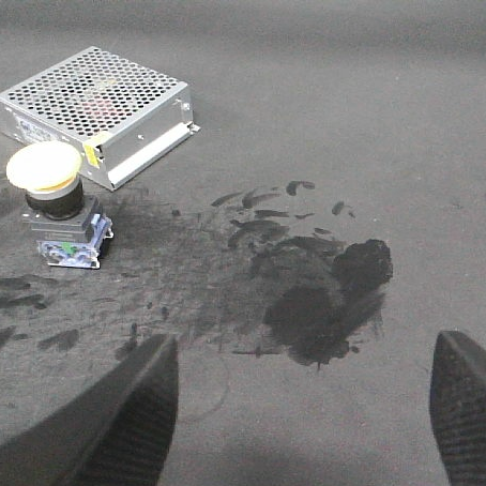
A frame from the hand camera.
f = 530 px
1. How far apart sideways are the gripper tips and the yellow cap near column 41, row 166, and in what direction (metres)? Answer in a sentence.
I need to move sideways to line up with the yellow cap near column 41, row 166, and the move is 0.144 m left.
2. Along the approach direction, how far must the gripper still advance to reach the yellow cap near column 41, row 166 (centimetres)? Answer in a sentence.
Counting only the direction the gripper points, the yellow cap near column 41, row 166 is ahead of the jaw tips by 19.0 cm.
